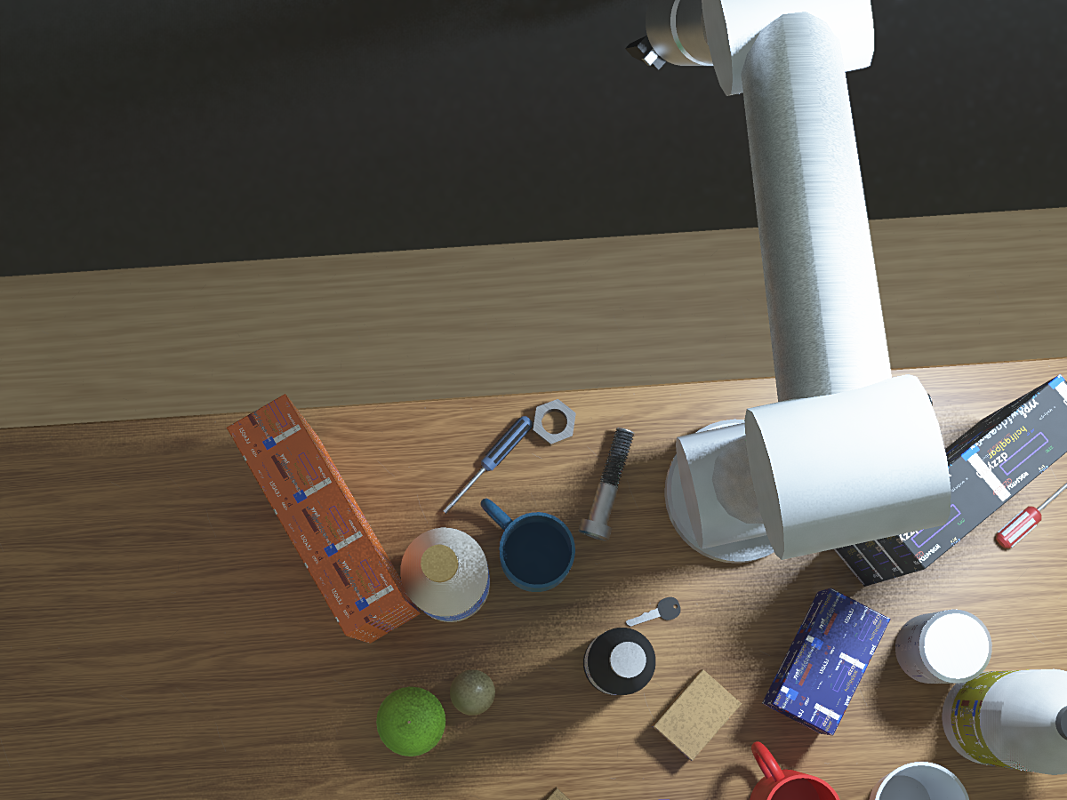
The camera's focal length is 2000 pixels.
<question>Distance, the surface at (750, 541) to the box @ (975, 481)?</question>
<answer>0.30 meters</answer>
<question>Which is the more faraway one, the box @ (975, 481) or the nut @ (561, 410)?</question>
<answer>the nut</answer>
<question>Tell me how far into the scene the surface at (1006, 420) sits, measured from the camera.</question>
<answer>1.66 meters</answer>
<question>For the surface at (832, 180) and the surface at (955, 660), which is farther from the camera?</question>
<answer>the surface at (955, 660)</answer>
<question>how far is the mug @ (533, 548) from the nut @ (561, 410) in real life</question>
<answer>0.14 meters</answer>
<question>What's the depth of the mug @ (533, 548) in this frame?</question>
<answer>1.92 meters</answer>
<question>Judging from the image, how far is the surface at (1006, 420) from the key @ (661, 611)?</question>
<answer>0.42 meters</answer>
<question>How much more depth does the surface at (697, 549) have than the surface at (763, 170)?</question>
<answer>0.44 meters</answer>
